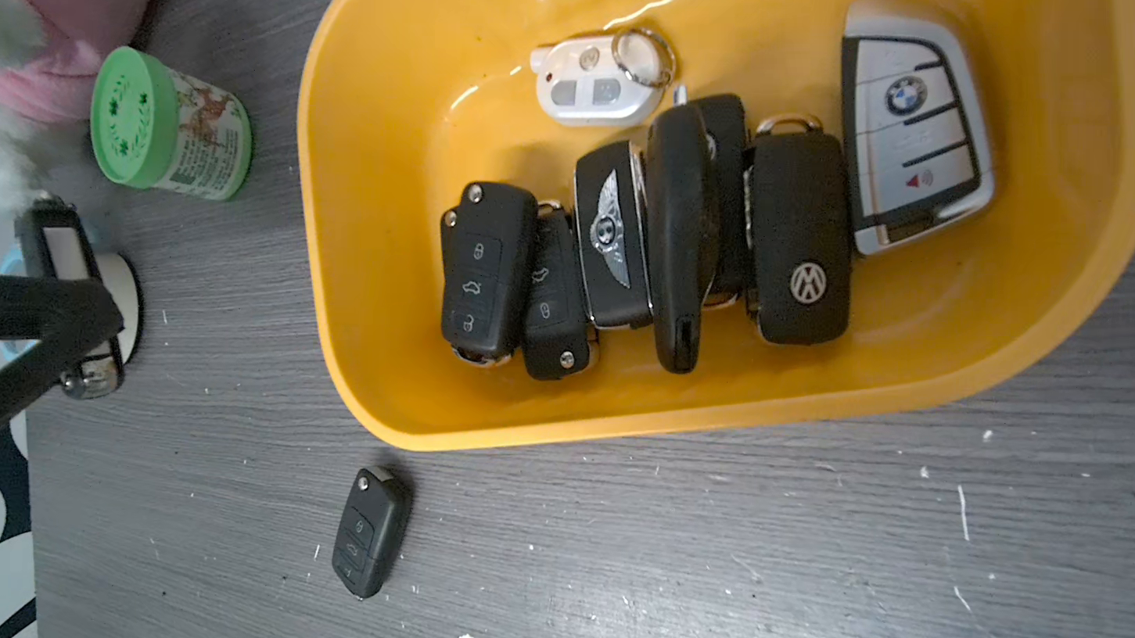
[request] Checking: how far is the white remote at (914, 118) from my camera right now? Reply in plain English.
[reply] Looks like 15.7 centimetres.
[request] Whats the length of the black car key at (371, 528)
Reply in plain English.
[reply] 7.0 centimetres end to end.
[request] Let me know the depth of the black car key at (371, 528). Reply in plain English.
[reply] The camera is 27.6 centimetres from the black car key at (371, 528).
